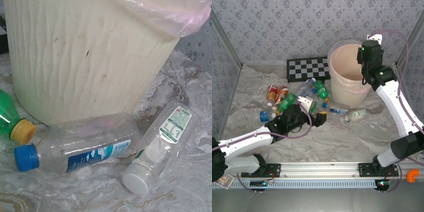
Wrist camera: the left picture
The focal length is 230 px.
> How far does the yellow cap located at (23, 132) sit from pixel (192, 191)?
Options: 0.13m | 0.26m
0.26m
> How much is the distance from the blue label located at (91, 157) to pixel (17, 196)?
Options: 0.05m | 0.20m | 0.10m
0.10m
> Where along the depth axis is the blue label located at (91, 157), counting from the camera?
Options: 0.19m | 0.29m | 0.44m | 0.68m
0.29m
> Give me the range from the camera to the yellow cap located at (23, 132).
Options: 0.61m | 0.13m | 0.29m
0.29m
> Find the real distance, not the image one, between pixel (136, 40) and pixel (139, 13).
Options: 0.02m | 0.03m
0.03m
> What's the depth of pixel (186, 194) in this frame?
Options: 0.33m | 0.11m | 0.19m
0.33m
